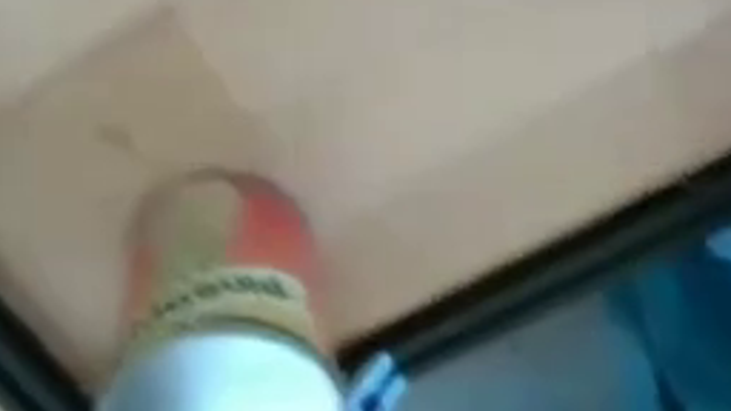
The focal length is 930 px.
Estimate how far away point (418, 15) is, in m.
0.294
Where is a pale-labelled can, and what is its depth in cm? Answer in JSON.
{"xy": [221, 401], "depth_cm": 24.7}
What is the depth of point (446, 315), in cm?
35.6
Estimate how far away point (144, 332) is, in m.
0.245
